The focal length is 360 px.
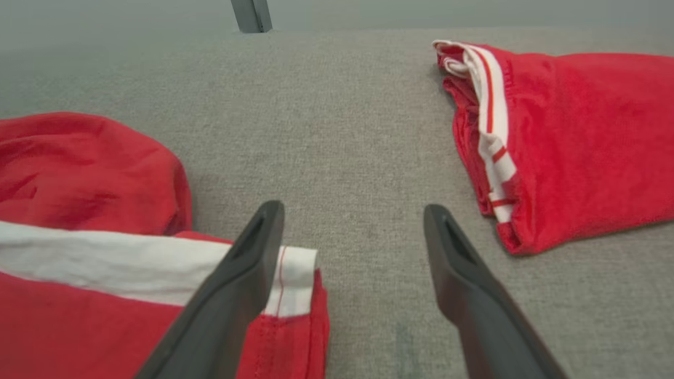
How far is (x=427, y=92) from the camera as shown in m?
0.27

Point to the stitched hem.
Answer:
[305, 342]

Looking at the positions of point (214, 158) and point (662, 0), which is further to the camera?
point (662, 0)

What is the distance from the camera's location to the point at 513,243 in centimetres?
17.2

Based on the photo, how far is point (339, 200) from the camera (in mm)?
204

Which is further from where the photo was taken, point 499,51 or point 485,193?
point 499,51

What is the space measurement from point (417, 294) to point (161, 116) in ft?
0.76

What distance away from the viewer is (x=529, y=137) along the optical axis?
0.19m

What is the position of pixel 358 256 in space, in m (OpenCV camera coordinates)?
(0.011, 0.034, 0.180)

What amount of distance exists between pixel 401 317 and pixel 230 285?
10.5 centimetres

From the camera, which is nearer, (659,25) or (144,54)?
(144,54)

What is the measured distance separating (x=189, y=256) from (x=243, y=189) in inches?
3.63

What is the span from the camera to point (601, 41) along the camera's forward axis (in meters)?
0.33

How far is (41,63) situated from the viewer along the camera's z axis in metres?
0.38

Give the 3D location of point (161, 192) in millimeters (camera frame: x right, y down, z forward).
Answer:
(-80, 1, 167)

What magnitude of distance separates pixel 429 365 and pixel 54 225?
16.5 cm

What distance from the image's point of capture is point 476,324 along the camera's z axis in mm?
70

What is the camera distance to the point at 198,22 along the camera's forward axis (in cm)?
67.3
